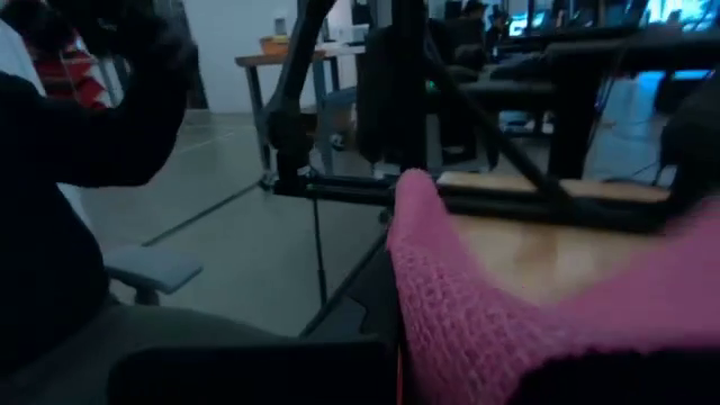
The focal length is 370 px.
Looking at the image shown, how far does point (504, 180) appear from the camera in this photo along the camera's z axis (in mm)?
649

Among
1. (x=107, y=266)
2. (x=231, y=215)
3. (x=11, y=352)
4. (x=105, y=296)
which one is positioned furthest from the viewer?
(x=231, y=215)

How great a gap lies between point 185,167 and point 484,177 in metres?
3.556

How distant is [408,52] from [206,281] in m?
1.625

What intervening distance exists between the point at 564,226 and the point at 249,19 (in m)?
5.325

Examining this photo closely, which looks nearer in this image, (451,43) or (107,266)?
(107,266)

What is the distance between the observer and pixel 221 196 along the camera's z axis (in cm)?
279.6

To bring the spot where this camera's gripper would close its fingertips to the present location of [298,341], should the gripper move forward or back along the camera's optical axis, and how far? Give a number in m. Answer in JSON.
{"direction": "back", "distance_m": 0.073}

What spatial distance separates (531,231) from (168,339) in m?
0.518

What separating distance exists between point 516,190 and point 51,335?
684 mm

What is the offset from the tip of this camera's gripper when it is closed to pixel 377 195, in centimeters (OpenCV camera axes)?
(1.3, -3.3, 51.5)

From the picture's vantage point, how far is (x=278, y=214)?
7.968 feet

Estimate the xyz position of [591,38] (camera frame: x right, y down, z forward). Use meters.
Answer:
(0.497, -0.361, 0.788)

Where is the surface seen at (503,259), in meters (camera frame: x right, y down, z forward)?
(0.171, 0.068, 0.445)

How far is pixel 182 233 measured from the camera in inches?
90.01

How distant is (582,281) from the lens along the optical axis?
1.285ft

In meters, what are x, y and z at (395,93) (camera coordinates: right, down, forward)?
(0.046, -0.159, 0.528)

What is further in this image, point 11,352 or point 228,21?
point 228,21

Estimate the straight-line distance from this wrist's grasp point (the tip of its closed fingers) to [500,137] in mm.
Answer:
441

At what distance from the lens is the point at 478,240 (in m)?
0.492

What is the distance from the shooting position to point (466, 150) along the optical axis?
5.356ft

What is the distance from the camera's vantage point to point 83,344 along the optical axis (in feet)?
1.565

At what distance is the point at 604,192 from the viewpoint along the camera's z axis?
0.558 m

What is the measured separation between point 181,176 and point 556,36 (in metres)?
3.302

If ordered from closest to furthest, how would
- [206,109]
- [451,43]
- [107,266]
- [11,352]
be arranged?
[11,352], [107,266], [451,43], [206,109]

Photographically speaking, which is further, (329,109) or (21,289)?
(329,109)

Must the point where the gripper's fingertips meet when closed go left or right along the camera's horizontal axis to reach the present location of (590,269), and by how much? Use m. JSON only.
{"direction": "right", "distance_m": 0.246}
